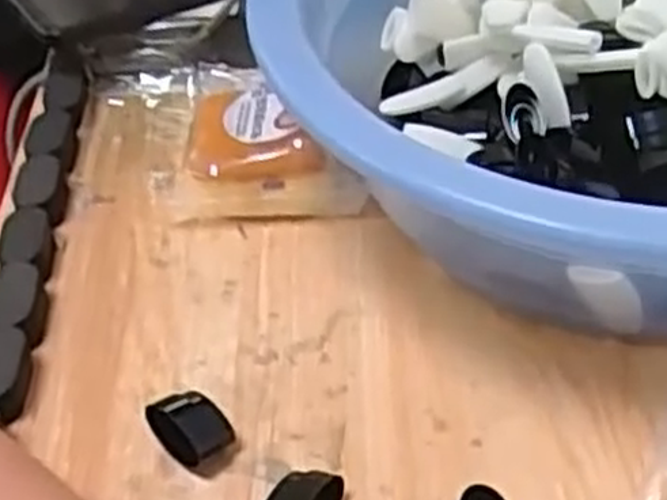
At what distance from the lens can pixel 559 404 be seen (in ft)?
1.32

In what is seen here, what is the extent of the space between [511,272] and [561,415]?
0.204 feet

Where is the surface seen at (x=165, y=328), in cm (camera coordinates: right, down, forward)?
(-7.1, 3.3, 45.1)

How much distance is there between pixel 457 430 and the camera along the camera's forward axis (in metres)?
0.40

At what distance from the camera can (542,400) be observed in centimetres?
40.2

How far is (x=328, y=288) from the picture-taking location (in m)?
0.46

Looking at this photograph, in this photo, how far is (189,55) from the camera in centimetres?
58.2

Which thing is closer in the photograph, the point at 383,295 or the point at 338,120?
the point at 338,120

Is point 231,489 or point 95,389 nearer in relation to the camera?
point 231,489

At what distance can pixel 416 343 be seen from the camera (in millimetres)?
433

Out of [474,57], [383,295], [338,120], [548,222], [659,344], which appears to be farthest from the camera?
[474,57]

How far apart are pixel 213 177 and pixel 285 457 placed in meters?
0.14

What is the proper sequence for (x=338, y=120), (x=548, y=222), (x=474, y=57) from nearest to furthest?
(x=548, y=222)
(x=338, y=120)
(x=474, y=57)

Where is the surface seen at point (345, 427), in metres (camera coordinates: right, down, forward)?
(0.006, 0.070, 0.405)

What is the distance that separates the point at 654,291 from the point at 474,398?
0.281ft

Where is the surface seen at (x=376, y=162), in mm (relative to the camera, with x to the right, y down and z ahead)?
(15, -30, 349)

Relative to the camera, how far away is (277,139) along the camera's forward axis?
0.48 metres

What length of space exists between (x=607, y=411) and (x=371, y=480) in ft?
0.33

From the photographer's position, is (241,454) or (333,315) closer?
(241,454)

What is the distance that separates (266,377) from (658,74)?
23.3cm

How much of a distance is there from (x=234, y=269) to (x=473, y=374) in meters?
0.13

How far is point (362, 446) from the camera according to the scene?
39.7 cm

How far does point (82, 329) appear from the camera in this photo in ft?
1.47
